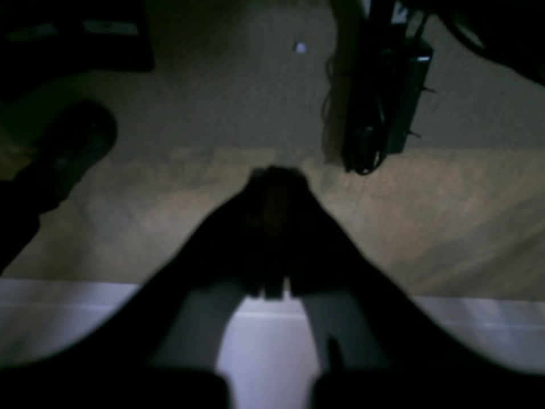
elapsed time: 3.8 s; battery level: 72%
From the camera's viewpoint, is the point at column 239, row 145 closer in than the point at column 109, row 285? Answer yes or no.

Yes

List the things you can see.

I can see a dark gripper, a dark boxy object, a dark rounded shape at the left, a black object with cables, a tiny pale speck and a pale strip.

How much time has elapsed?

3.8 seconds

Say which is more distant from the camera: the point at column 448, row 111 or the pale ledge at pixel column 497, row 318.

The pale ledge at pixel column 497, row 318

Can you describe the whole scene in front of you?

The scene is dimly lit, with a grey area above a brownish one and a pale strip running along the bottom. Dark objects sit at the upper left, the left edge and the upper right, where there are also some thin cables. Your dark gripper is out of focus at the bottom centre.

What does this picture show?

It's a dim view past the dark, blurry gripper towards a brownish-grey surface with several dark objects around its edges.

